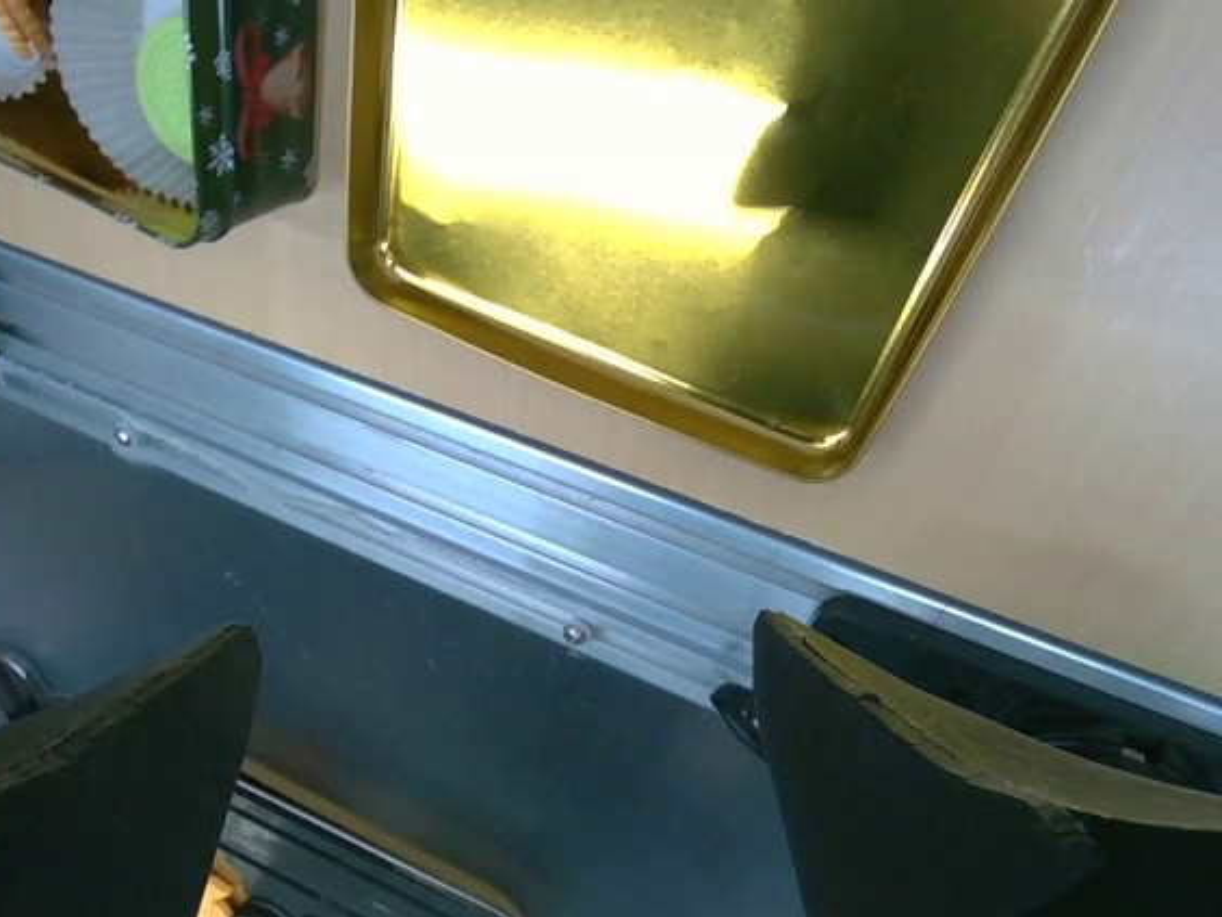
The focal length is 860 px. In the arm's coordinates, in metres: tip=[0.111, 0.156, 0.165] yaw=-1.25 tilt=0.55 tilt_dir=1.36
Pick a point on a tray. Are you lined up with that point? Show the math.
Tray: pixel (709, 211)
Going straight down, the gripper lands at: (739, 343)
Offset right in the image ≈ -0.013 m
Offset up in the image ≈ 0.038 m
Image right, in the arm's axes = (cos(yaw), sin(yaw)) = (cos(-1.25), sin(-1.25)) = (0.315, -0.949)
Image up, in the arm's axes = (-sin(yaw), cos(yaw)) = (0.949, 0.315)
Move = offset right · image right + offset up · image up = -0.013 · (0.315, -0.949) + 0.038 · (0.949, 0.315) = (0.032, 0.024) m
New position = tip + move = (0.111, 0.156) + (0.032, 0.024) = (0.143, 0.180) m
Distance to move = √(0.032² + 0.024²) = 0.040 m
Lined up (within 0.02 m)? 0.040 ≥ 0.02, so no
